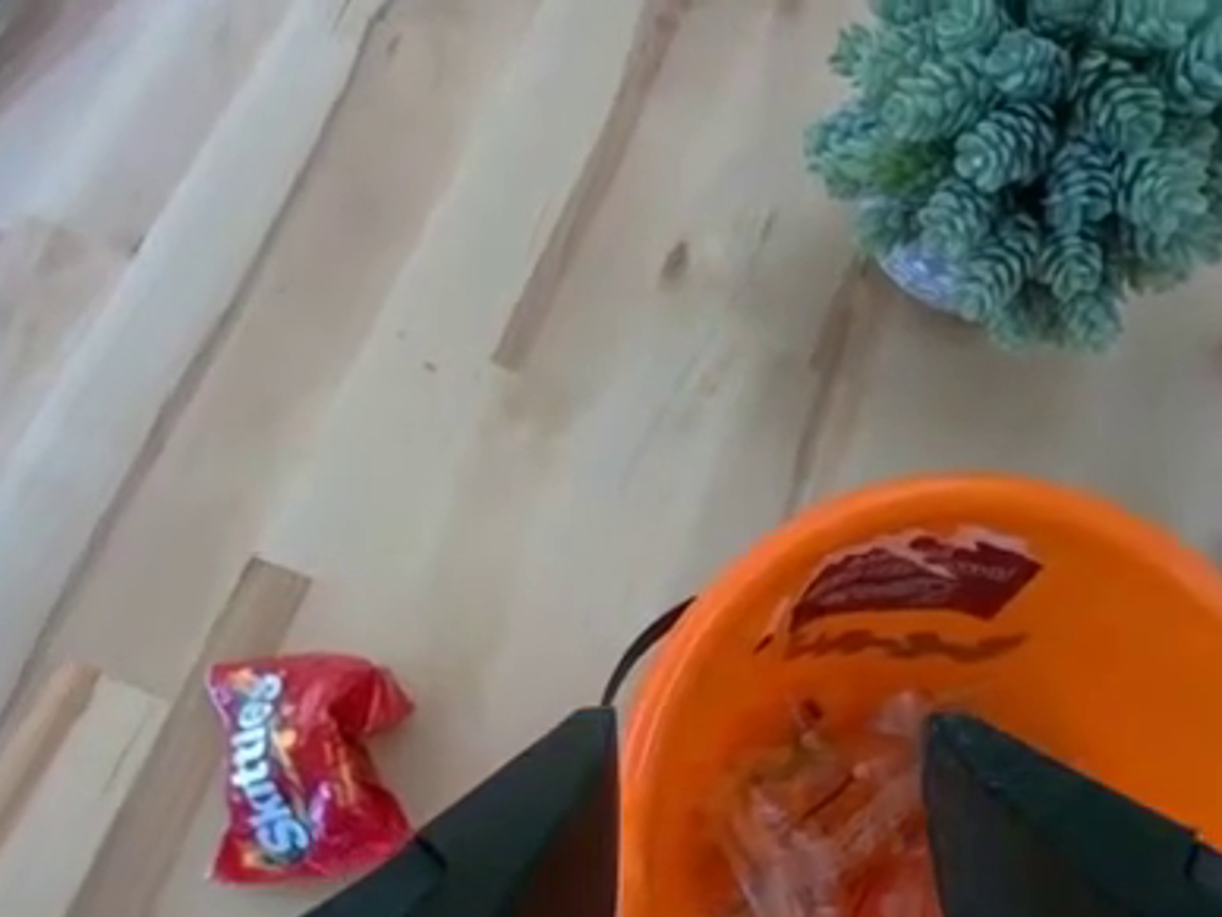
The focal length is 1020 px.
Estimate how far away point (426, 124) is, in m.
0.392
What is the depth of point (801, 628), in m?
0.269
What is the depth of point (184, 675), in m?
0.325
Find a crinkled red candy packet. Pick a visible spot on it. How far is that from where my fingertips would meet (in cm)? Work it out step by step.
Where the fingertips would meet: at (777, 756), depth ≈ 11.0 cm
Crinkled red candy packet: at (313, 808), depth ≈ 29.8 cm
Ahead = object depth − fingertip depth = 29.8 − 11.0 = 18.8 cm
Right of the fingertips ≈ -11.9 cm
Down from the fingertips ≈ 4.9 cm
Straight-line distance = √(ahead² + right² + down²) = √(18.8² + (-11.9)² + 4.9²) = 22.8 cm
